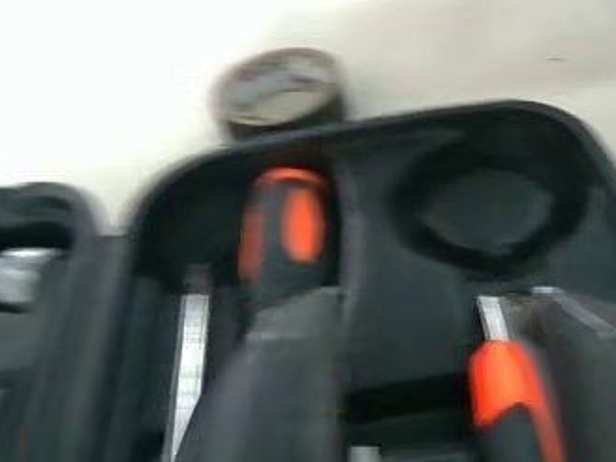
Relative to the camera, point <511, 181> sits at a depth of 21 centimetres.
The range from the camera to point <168, 357> is 19 centimetres.
Point <12, 23> has a depth from the camera of 43 centimetres.
Point <404, 222> appears at a camera distance of 21 centimetres.
The distance between the lens and point <451, 252> is 20 centimetres.
The range from the camera to point <596, 402> is 7 centimetres.
